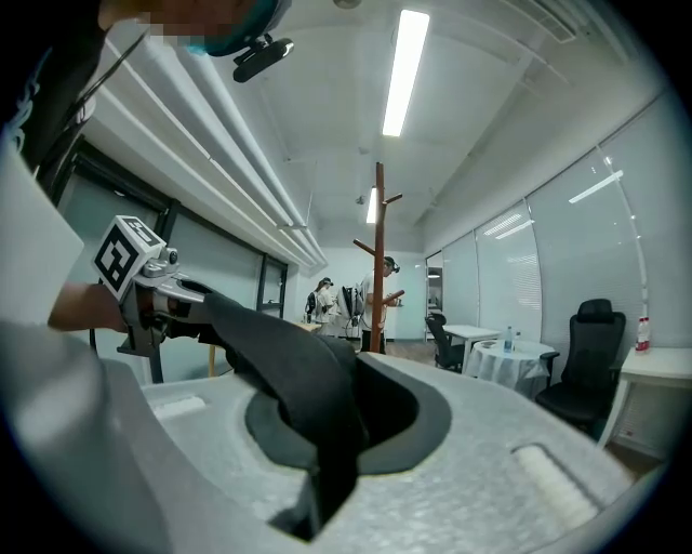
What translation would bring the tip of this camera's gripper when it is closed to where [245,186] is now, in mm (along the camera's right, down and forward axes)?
(-901, -814, 1079)

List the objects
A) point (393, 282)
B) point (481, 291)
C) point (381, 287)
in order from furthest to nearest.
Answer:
point (393, 282), point (481, 291), point (381, 287)

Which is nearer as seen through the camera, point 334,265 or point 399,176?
point 399,176

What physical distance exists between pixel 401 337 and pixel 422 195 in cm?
367.9

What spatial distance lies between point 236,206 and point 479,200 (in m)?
3.557

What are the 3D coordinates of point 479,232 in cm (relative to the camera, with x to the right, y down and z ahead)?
(221.7, -71.1, 231.3)

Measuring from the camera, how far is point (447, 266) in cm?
337.9

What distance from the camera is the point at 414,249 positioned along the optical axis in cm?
465.6

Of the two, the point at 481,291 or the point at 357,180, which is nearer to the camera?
the point at 481,291

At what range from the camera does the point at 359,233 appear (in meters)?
4.714

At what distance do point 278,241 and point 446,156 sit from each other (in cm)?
313.2

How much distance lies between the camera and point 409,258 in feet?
15.140

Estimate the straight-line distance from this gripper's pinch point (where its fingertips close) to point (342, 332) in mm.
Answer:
4115

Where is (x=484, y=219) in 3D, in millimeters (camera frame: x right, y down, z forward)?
(2202, -890, 2137)

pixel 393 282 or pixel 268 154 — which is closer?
pixel 268 154

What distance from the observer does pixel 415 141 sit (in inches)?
77.39

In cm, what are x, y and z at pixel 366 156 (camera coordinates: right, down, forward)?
(26.4, -191.5, 231.9)

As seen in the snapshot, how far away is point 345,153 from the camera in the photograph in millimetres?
2259

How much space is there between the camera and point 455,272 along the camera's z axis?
3.043 m

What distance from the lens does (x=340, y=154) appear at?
228.0 cm

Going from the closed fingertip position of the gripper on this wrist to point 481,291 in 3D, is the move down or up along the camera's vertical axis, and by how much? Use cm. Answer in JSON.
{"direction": "down", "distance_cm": 24.1}

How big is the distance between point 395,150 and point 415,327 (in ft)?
13.864

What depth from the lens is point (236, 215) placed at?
4.830ft

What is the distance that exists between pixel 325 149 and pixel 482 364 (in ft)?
10.927

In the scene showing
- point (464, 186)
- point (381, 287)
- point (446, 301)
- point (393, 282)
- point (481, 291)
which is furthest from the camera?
point (393, 282)

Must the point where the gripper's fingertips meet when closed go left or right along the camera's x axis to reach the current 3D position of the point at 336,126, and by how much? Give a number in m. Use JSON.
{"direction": "left", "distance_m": 0.169}

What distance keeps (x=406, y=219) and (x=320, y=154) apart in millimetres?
3057
